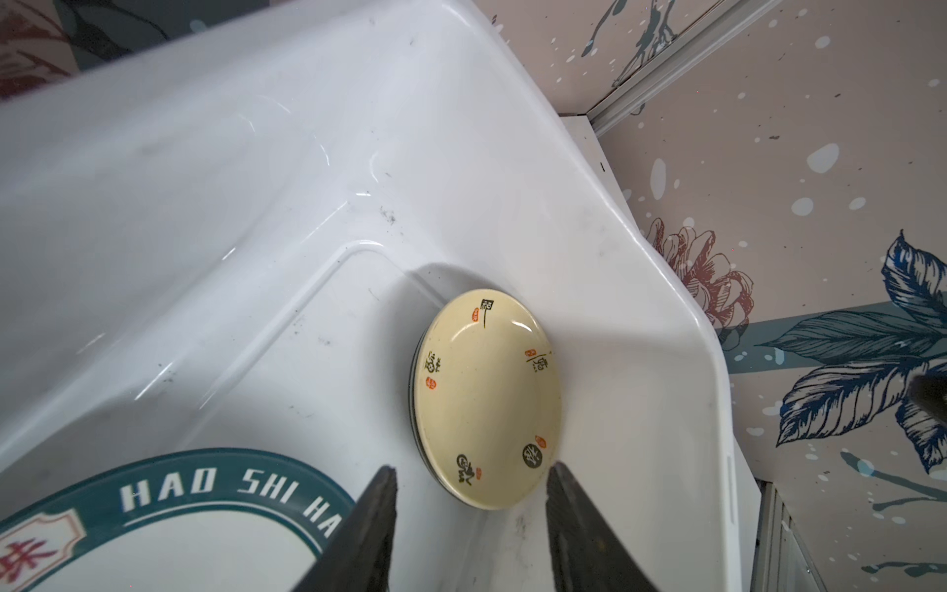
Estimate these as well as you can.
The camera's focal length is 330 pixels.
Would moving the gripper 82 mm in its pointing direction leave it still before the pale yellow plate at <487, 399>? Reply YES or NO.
YES
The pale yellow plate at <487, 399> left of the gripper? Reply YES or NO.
NO
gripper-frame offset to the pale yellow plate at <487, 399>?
right by 16 mm, down by 113 mm, forward by 147 mm
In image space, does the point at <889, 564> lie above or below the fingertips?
below
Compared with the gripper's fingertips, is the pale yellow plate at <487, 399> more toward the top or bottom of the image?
top
